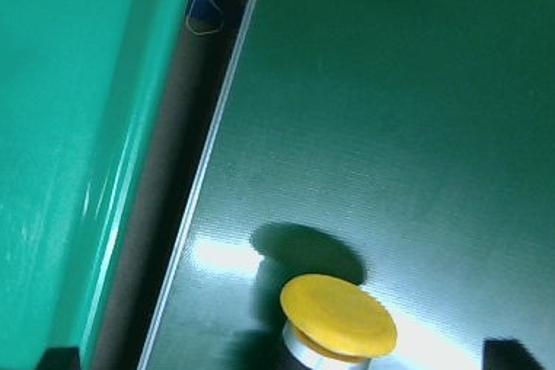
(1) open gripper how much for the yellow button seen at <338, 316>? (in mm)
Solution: 24
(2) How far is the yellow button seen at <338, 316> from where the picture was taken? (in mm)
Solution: 216
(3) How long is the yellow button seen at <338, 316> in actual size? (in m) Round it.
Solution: 0.04
